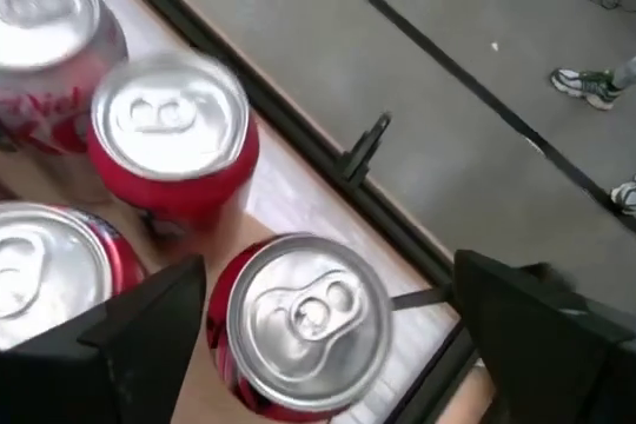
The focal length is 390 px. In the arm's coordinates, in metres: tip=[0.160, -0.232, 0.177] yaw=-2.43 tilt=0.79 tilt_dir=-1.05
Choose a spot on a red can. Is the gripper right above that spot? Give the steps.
Red can: pixel (299, 324)
Where the gripper would land: (316, 284)
Offset right in the image ≈ -0.005 m
Offset up in the image ≈ -0.012 m
Image right, in the arm's axes = (cos(yaw), sin(yaw)) = (cos(-2.43), sin(-2.43)) = (-0.757, -0.653)
Image up, in the arm's axes = (-sin(yaw), cos(yaw)) = (0.653, -0.757)
Move = offset right × image right + offset up × image up = -0.005 × (-0.757, -0.653) + (-0.012) × (0.653, -0.757) = (-0.004, 0.012) m
Target = tip + move = (0.160, -0.232) + (-0.004, 0.012) = (0.156, -0.220) m
Length of the move = √((-0.004)² + 0.012²) = 0.013 m
Lined up (within 0.02 m)? 0.013 < 0.02, so yes
